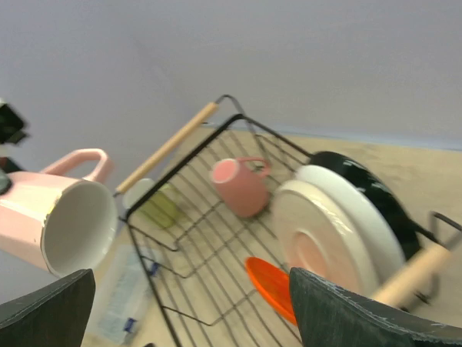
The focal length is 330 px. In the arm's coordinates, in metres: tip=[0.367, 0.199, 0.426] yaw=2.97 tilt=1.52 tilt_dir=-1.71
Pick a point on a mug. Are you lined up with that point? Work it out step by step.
Mug: pixel (48, 221)
Where the gripper would land if lowered straight down: below the picture
Offset right in the picture: about -0.123 m
Offset up in the picture: about 0.080 m
Picture right, in the arm's axes = (cos(yaw), sin(yaw)) = (cos(2.97), sin(2.97)) = (-0.985, 0.171)
Picture up, in the arm's axes = (-sin(yaw), cos(yaw)) = (-0.171, -0.985)
Move = offset right * picture right + offset up * picture up = -0.123 * (-0.985, 0.171) + 0.080 * (-0.171, -0.985) = (0.107, -0.100) m
Target = tip + move = (0.367, 0.199) + (0.107, -0.100) = (0.474, 0.099) m
Length of the move = sqrt(0.107^2 + (-0.100)^2) = 0.146 m
Lined up (within 0.02 m)? 0.146 >= 0.02, so no
